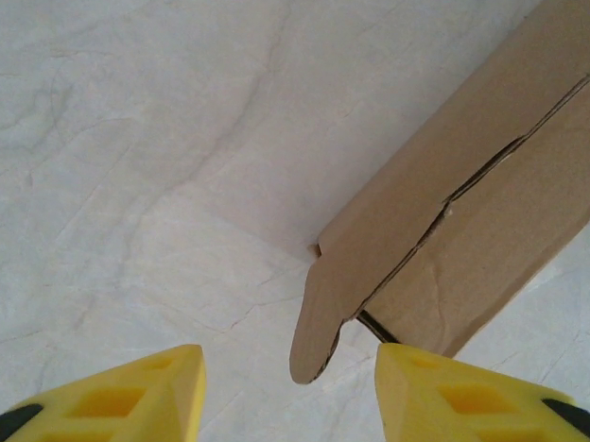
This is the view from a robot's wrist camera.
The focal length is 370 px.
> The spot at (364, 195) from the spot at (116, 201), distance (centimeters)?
roughly 20 centimeters
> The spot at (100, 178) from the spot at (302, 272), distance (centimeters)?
roughly 18 centimeters
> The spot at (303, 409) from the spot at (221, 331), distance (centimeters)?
roughly 9 centimeters
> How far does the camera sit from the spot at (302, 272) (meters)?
roughly 0.30 meters
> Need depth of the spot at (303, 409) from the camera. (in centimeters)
roughly 31 centimeters
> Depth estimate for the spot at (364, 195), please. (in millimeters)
roughly 290 millimeters
